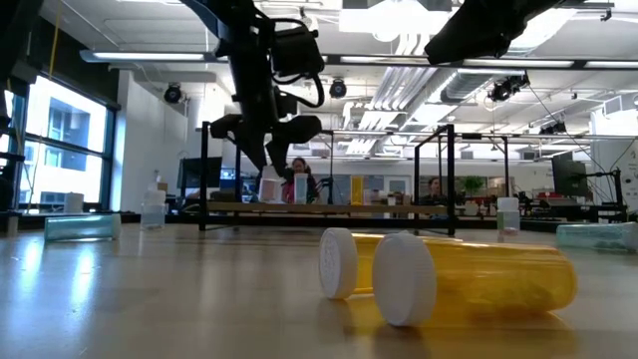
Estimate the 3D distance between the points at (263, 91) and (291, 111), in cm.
8.5
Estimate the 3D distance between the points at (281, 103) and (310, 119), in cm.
6.4
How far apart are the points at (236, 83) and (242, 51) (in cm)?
4.9
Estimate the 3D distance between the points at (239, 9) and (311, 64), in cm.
12.4
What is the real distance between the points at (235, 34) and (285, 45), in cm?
7.3
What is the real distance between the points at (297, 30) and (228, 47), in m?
0.116
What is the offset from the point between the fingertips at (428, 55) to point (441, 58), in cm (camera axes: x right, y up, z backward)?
2.0, 0.0, -1.0
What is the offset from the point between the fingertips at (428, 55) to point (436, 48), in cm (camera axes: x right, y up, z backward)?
0.0, -0.2, 2.6
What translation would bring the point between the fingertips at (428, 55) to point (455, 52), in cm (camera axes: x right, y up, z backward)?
3.5, 0.6, -0.6
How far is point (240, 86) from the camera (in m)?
0.478
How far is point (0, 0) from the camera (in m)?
0.386
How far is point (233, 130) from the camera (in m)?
0.533
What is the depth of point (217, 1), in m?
0.450
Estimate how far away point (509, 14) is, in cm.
30.1
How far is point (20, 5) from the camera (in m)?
0.396
